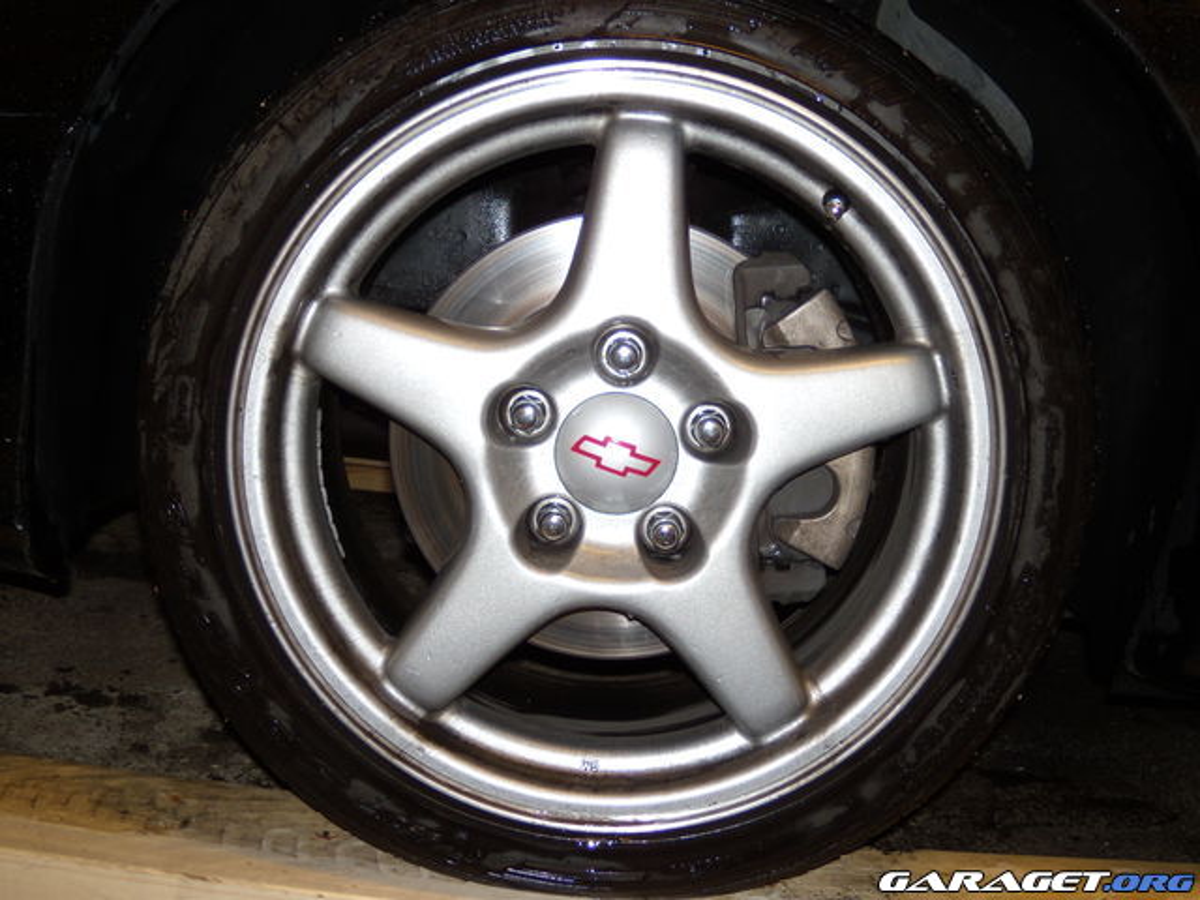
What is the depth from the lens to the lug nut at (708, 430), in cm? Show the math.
Opposite edges: (708, 403), (708, 456)
Physical size across the view ≈ 3.3 cm
Size in the image = 456 − 403 = 53 px
Focal length ≈ 1250 px
Depth = focal length × physical size ÷ size in the image = 1250 × 3.3 ÷ 53 = 77.8 cm
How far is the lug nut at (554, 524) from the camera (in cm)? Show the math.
Opposite edges: (528, 521), (580, 521)
Physical size across the view ≈ 3.3 cm
Size in the image = 580 − 528 = 52 px
Depth = focal length × physical size ÷ size in the image = 1250 × 3.3 ÷ 52 = 79.3 cm
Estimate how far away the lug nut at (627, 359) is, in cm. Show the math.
Opposite edges: (624, 325), (624, 386)
Physical size across the view ≈ 3.8 cm
Size in the image = 386 − 325 = 61 px
Depth = focal length × physical size ÷ size in the image = 1250 × 3.8 ÷ 61 = 77.9 cm
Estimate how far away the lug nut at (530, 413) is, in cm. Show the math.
Opposite edges: (527, 387), (527, 440)
Physical size across the view ≈ 3.3 cm
Size in the image = 440 − 387 = 53 px
Depth = focal length × physical size ÷ size in the image = 1250 × 3.3 ÷ 53 = 77.8 cm
